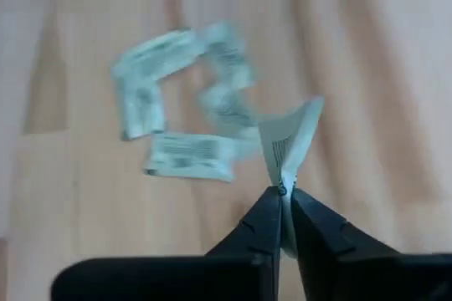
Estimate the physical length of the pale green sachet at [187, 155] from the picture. 2.3 inches
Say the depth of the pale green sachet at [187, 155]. 7.6 inches
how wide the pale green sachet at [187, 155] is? 1.2 inches
